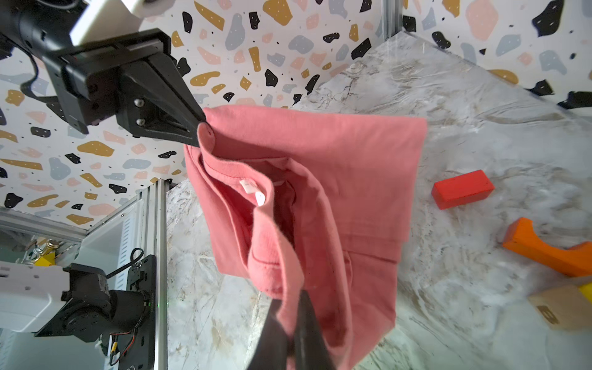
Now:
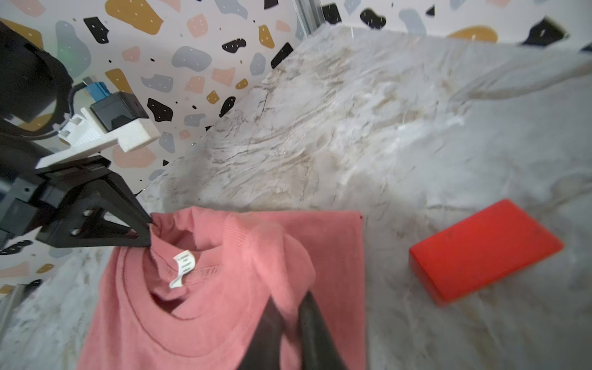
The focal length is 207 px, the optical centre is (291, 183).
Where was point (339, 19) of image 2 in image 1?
[414, 30]
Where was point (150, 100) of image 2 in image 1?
[267, 70]
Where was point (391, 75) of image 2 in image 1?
[444, 91]
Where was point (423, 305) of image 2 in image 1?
[433, 209]
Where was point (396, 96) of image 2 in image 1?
[444, 107]
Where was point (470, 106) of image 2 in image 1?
[484, 123]
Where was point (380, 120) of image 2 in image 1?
[431, 120]
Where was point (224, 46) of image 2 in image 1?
[324, 37]
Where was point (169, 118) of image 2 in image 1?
[274, 85]
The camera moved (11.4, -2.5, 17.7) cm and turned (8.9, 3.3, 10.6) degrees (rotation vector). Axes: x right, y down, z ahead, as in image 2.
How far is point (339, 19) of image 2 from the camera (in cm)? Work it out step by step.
Same point in image 1: (414, 30)
Lens distortion: small, but non-square pixels can throw off triangulation
Depth ≈ 37.1 cm
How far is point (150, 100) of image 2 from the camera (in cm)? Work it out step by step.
Same point in image 1: (267, 70)
Lens distortion: small, but non-square pixels can throw off triangulation
Depth ≈ 35.0 cm
